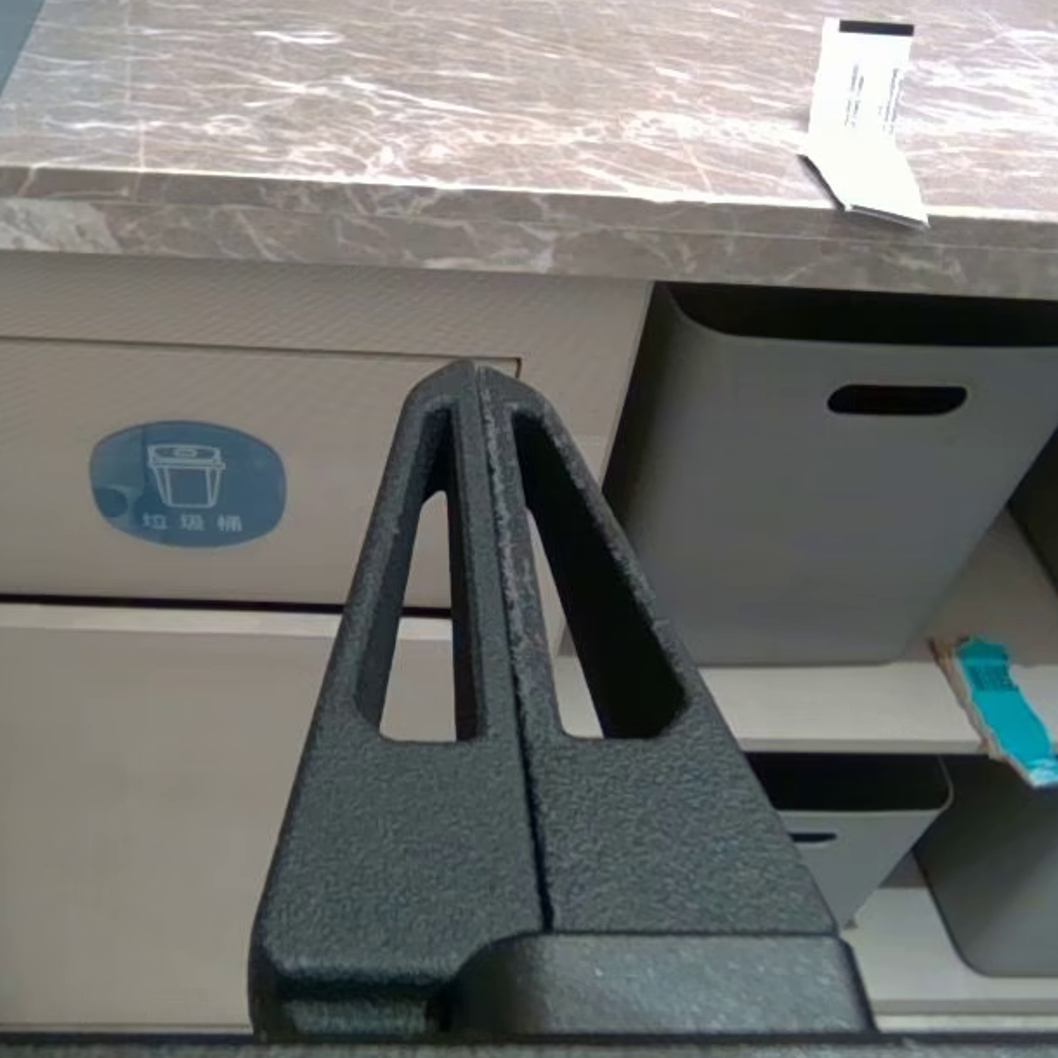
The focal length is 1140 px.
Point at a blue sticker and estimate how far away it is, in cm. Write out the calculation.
Location: (189, 479)
Edges: (91, 484), (285, 484)
Apparent size = 285 − 91 = 194 px
True size ≈ 10.1 cm
Depth = focal length × true size / apparent size = 1140 × 10.1 / 194 = 59.4 cm
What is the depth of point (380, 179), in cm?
43.3
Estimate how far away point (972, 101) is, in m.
0.540
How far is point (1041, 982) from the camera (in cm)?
107.3
